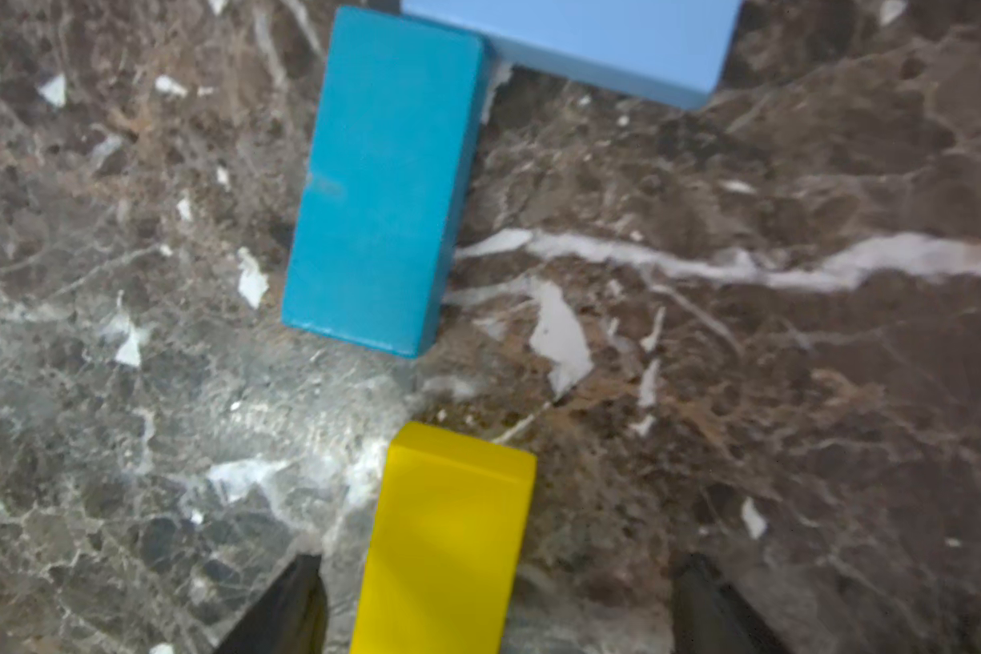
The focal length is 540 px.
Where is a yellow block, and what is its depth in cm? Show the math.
Pixel: (456, 493)
Edges: (363, 580), (505, 609)
Size in pixels = √((505 - 363)² + (609 - 580)²) = 145 px
Actual size ≈ 3.0 cm
Distance from the camera = focal length · actual size / size in pixels = 540 · 3.0 / 145 = 11.2 cm
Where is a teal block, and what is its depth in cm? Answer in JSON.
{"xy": [402, 96], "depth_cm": 10.4}
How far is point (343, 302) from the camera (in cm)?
10.8
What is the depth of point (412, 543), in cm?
11.0
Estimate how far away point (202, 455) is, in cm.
13.0
